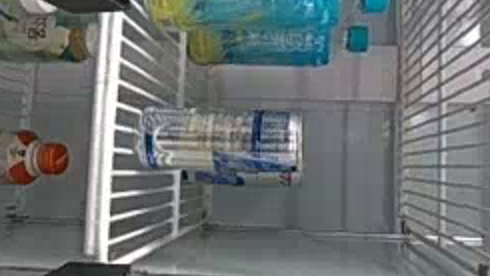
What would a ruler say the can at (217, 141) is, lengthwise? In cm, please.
That's around 13.1 cm.
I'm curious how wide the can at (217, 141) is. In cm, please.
Around 4.9 cm, I'd say.
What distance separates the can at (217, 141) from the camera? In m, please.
0.349 m or so.
